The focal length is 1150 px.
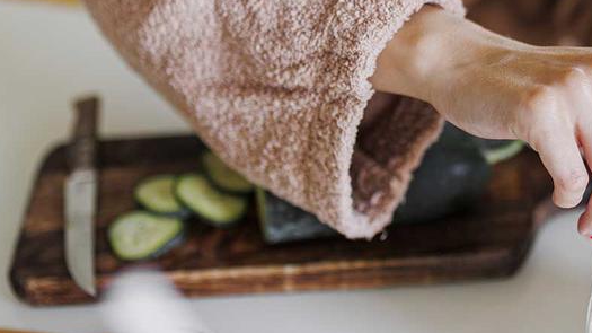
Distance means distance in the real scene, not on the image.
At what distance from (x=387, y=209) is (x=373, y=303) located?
0.23ft

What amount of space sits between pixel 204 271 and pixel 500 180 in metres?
0.20

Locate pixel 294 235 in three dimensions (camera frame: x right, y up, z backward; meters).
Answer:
(0.00, -0.04, -0.71)

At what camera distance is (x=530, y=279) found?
2.27 feet

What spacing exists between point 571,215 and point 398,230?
0.12 metres

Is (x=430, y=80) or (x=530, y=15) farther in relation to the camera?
(x=530, y=15)

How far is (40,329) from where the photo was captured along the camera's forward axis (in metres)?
0.70

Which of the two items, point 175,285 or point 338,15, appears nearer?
point 338,15

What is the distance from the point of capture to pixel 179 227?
73 cm

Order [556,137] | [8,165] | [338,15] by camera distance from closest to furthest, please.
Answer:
1. [556,137]
2. [338,15]
3. [8,165]

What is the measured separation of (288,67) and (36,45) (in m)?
0.44

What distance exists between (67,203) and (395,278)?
223 mm

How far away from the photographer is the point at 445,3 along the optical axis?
576 millimetres

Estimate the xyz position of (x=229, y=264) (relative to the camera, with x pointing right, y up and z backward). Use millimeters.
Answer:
(-39, -58, -704)

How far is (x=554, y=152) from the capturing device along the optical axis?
0.49m

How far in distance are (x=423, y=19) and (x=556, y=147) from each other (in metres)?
0.11

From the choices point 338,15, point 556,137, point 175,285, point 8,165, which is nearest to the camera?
point 556,137

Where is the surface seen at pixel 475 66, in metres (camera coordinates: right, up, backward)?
(0.09, 0.05, -0.54)

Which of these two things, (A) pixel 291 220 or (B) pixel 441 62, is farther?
(A) pixel 291 220

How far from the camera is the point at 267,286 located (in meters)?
0.70

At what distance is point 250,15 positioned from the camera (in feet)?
2.02

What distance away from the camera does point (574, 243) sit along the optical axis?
0.71 m

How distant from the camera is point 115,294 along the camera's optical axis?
2.33 ft
